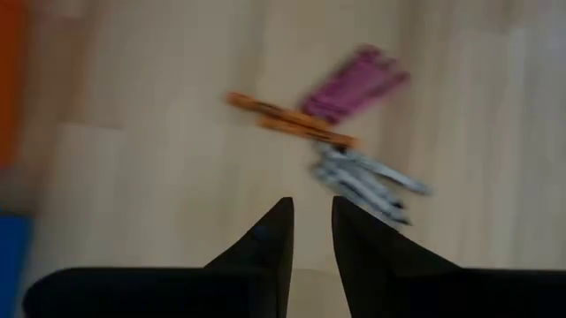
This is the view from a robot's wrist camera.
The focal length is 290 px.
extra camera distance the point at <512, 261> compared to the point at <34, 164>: 6 cm.
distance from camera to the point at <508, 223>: 27 cm.
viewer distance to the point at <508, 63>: 28 cm.
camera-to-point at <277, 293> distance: 7 cm.
